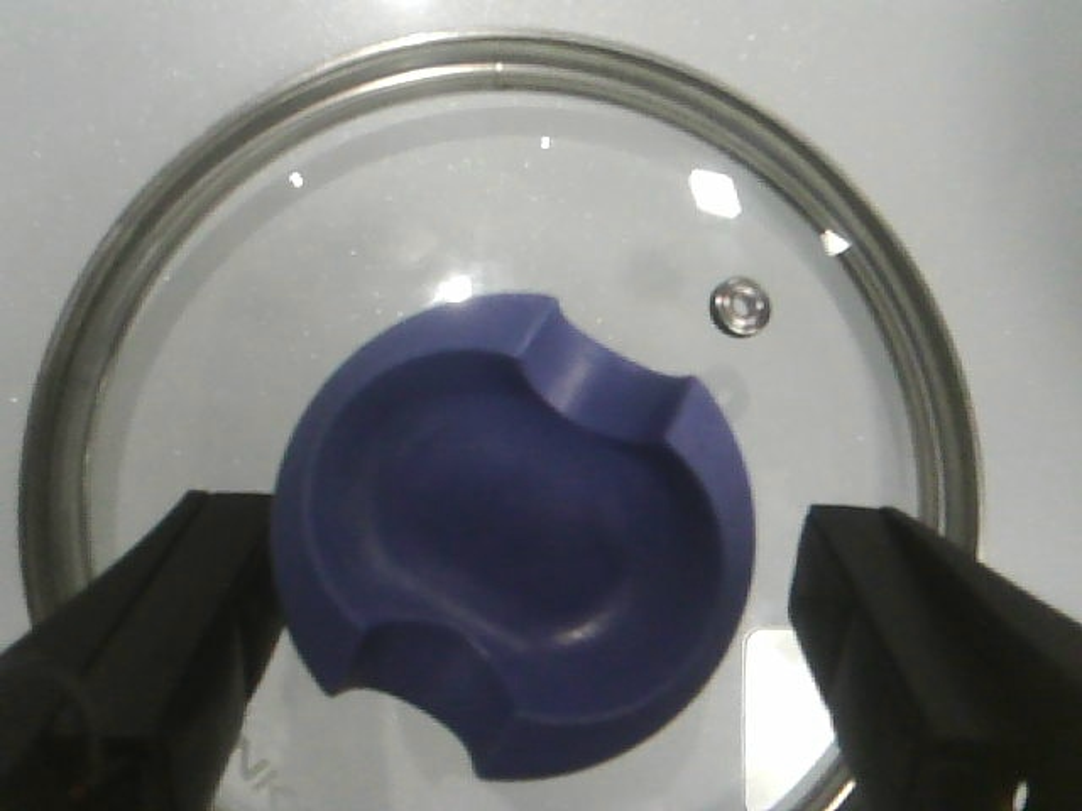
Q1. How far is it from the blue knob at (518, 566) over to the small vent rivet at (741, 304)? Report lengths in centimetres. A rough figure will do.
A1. 8

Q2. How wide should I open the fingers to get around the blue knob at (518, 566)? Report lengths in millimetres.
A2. 58

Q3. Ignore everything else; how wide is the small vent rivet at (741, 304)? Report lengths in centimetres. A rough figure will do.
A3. 1

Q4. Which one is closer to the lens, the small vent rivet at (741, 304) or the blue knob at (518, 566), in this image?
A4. blue knob

